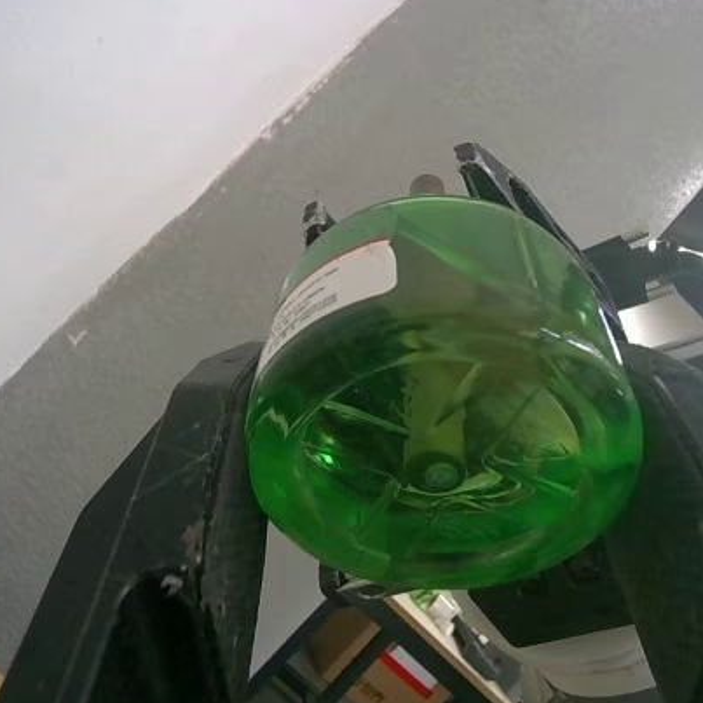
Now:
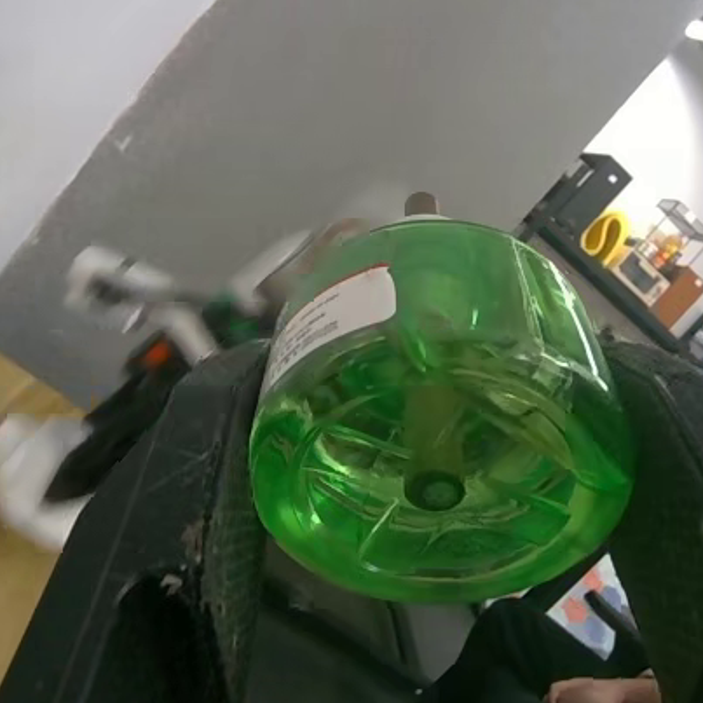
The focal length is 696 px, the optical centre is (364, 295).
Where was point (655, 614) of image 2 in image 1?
on the gripper
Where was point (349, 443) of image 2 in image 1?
moved
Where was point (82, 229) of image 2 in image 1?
[17, 425]
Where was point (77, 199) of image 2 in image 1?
[16, 394]
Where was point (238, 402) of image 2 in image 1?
on the gripper
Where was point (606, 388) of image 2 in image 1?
on the gripper
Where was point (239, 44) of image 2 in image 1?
[210, 247]
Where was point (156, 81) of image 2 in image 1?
[120, 277]
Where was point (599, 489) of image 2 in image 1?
on the gripper
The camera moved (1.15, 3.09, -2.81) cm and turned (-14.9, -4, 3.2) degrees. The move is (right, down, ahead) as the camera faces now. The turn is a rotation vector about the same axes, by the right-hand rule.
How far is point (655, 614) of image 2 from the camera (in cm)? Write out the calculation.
In image 1: it moves with the camera, so can't triangulate
Depth ≈ 7.2 cm
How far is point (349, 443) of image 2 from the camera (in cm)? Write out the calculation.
In image 1: it moved, so can't triangulate
Depth ≈ 7.8 cm
